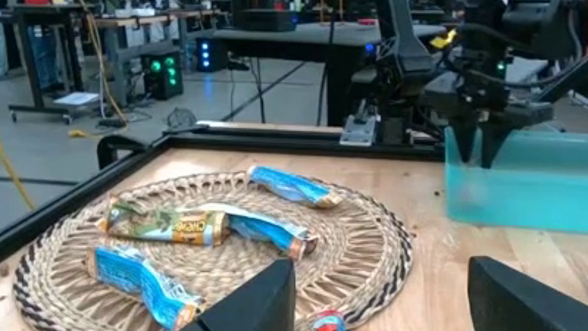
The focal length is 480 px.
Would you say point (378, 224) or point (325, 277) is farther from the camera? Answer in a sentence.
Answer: Between point (325, 277) and point (378, 224), the one that lies farther from the camera is point (378, 224).
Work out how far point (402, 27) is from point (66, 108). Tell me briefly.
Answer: Straight-line distance, point (402, 27) to point (66, 108): 169.8 inches.
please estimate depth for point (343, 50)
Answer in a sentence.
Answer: Seen from the camera, point (343, 50) lies at a depth of 44.8 inches.
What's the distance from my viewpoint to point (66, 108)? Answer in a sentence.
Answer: From the lens, point (66, 108) is about 174.1 inches away.
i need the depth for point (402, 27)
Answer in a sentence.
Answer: From the lens, point (402, 27) is about 27.7 inches away.
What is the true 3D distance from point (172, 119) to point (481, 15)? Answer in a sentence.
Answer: Point (481, 15) lies at a distance from point (172, 119) of about 74.3 inches.
